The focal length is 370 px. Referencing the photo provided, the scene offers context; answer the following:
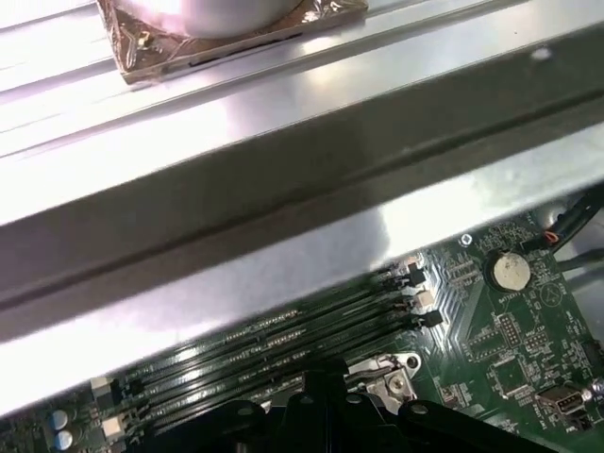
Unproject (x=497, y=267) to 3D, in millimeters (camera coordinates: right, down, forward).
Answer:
(103, 19, 195)

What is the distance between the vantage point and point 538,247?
7.88 inches

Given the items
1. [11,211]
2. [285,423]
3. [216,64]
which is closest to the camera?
[285,423]

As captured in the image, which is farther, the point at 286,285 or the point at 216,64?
the point at 216,64

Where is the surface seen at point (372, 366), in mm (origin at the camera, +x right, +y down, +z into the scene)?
(35, 68, 186)

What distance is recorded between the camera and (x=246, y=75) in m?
0.234

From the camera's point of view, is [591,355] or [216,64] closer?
[591,355]

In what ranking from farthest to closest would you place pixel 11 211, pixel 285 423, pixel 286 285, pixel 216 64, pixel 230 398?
pixel 216 64 > pixel 11 211 > pixel 230 398 > pixel 285 423 > pixel 286 285

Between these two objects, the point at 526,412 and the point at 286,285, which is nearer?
the point at 286,285

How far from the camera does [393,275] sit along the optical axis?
190mm

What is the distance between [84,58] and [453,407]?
29.3 centimetres

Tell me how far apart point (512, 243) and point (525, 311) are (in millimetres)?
37

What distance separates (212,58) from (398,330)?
196mm

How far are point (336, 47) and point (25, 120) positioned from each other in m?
0.194

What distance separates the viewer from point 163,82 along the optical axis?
22.9 centimetres

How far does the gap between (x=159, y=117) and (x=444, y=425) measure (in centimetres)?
21.4

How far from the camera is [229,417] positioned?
0.103m

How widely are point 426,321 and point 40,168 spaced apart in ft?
0.745

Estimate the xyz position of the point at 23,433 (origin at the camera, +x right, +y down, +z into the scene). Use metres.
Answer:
(-0.130, 0.095, 0.173)

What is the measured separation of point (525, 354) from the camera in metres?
0.194

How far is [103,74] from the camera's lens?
22.9 centimetres

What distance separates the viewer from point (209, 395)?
7.08 inches

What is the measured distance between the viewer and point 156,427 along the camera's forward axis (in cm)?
17.3
